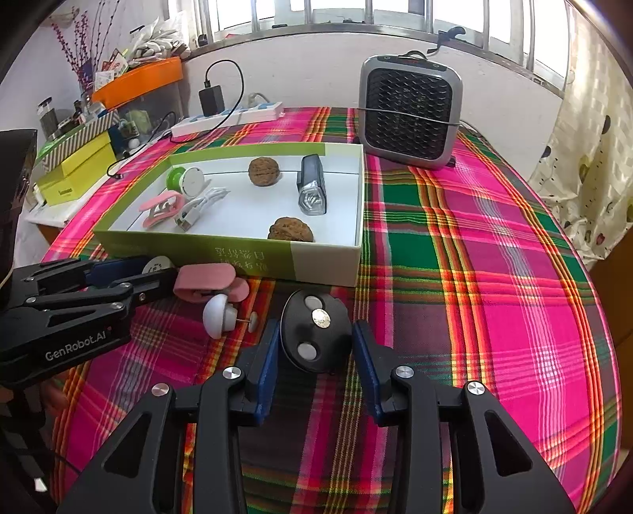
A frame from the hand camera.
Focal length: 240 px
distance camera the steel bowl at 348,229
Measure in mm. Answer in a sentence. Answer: I can't spot any steel bowl.
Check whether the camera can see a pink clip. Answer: Yes
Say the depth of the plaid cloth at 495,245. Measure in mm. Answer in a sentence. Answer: The plaid cloth at 495,245 has a depth from the camera of 169 mm.
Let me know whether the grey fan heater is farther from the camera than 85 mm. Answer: Yes
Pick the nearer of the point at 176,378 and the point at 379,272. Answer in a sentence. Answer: Of the two, the point at 176,378 and the point at 379,272, the one nearest the camera is the point at 176,378.
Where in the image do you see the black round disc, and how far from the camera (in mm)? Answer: 315,336, 112 mm
